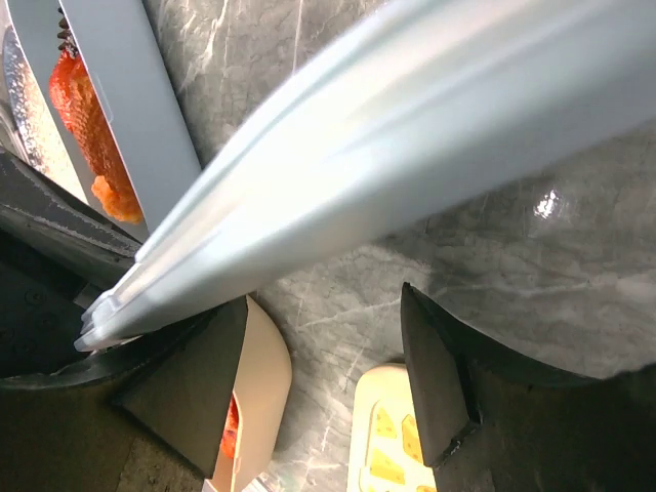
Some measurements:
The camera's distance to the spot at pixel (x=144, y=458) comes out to three inches.
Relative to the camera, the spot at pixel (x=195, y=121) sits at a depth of nine inches.
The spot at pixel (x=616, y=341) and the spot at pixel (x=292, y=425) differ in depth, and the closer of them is the spot at pixel (x=616, y=341).
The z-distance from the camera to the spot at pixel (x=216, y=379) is four inches.
